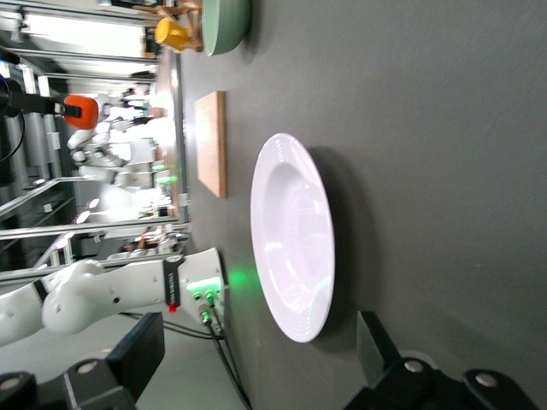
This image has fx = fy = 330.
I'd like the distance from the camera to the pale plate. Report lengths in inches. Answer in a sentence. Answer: It's roughly 15.7 inches from the lens.
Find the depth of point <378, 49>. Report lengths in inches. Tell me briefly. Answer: Estimated at 9.7 inches.
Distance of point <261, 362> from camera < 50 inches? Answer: Yes
